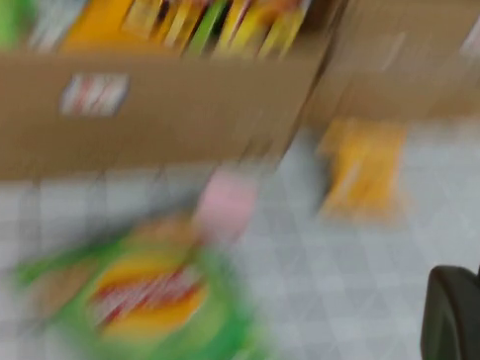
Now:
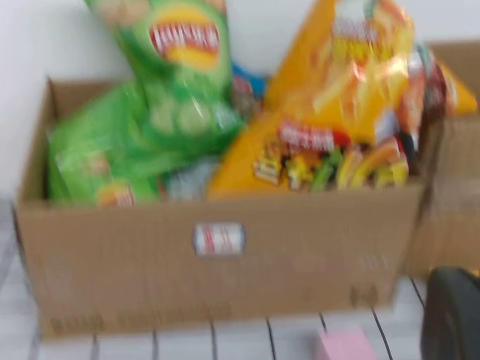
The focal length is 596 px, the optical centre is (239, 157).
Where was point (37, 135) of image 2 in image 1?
out of view
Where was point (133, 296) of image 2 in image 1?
[0, 150]
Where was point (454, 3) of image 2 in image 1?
out of view
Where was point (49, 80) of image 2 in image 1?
out of view
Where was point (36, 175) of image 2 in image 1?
out of view
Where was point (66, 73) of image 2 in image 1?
out of view
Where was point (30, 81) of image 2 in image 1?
out of view
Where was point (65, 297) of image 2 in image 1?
out of view
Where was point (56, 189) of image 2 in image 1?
out of view
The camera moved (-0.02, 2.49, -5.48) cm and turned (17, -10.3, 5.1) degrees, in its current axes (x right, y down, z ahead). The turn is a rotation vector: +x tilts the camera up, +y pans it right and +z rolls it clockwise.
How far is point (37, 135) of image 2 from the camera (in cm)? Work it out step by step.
Match in image 1: out of view, so can't triangulate
Depth: about 52.3 cm
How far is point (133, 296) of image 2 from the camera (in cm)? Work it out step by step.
Match in image 1: (0, 150)
Lens distortion: small
Without the rotation = (0, 150) rotated by (-17, 10.3, -5.1) degrees = (118, 344)
Parallax in y = 344 - 296 = 48 px
Pixels from centre = 344 - 157 = 187 px
Depth = (focal length * move down - pixels from centre * move ahead) / parallax = (596 * 2.49 - 187 * (-5.48)) / 48 = (1484.04 - (-1024.76)) / 48 = 2508.8 / 48 = 52.3 cm
